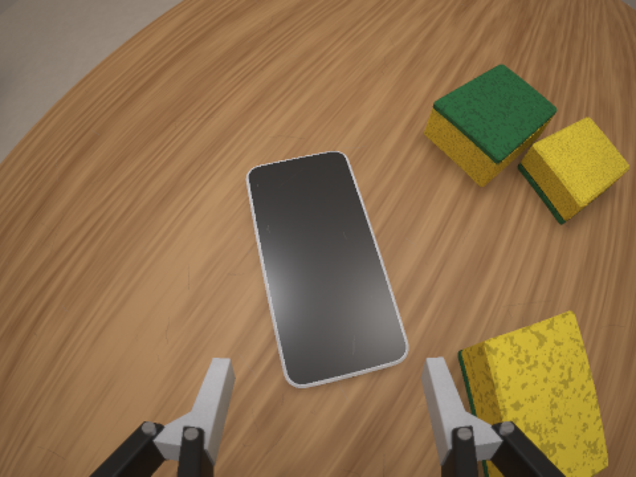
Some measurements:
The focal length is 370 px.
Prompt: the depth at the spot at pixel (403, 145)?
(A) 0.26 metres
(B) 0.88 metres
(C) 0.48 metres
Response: (A) 0.26 metres

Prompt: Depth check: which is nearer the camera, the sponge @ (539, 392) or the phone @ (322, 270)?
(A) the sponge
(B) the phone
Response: (A) the sponge

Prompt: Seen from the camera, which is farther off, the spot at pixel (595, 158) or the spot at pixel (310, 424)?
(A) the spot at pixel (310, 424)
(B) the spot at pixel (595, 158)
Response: (B) the spot at pixel (595, 158)

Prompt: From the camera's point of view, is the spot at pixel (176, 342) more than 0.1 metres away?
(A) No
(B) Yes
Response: (B) Yes

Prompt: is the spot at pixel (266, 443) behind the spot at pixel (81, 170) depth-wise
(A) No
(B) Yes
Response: (A) No

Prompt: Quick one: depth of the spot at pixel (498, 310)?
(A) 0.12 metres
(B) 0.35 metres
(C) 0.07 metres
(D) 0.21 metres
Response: (D) 0.21 metres

